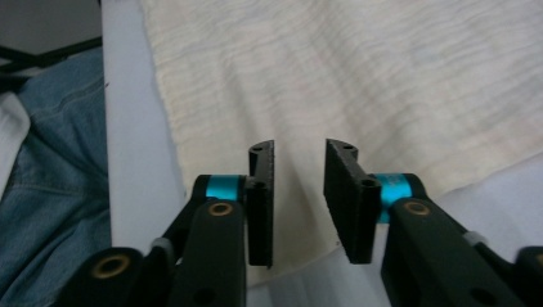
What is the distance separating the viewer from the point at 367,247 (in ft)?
0.24

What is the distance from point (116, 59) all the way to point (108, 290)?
19.0 centimetres

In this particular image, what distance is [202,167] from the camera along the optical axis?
13.7 centimetres

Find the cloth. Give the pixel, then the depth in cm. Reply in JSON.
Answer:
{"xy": [386, 77], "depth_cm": 15.0}

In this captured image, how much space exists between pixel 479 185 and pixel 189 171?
0.13 metres

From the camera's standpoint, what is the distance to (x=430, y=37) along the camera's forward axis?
6.34 inches

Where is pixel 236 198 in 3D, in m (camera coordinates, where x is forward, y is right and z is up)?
(0.078, -0.010, -0.013)

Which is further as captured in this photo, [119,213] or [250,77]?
[250,77]

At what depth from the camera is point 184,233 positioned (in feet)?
0.23

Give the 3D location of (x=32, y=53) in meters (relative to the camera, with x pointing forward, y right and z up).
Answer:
(1.350, -1.160, 0.488)

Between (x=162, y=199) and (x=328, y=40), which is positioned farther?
(x=328, y=40)

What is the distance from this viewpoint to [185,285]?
48 mm

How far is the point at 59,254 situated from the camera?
0.725 ft

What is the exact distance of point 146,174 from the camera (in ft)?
0.46

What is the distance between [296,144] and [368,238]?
0.07 meters

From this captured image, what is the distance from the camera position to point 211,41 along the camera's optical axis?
0.619 feet

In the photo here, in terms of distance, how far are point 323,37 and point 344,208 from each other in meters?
0.13

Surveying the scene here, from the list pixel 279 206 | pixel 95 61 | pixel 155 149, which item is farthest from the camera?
pixel 95 61
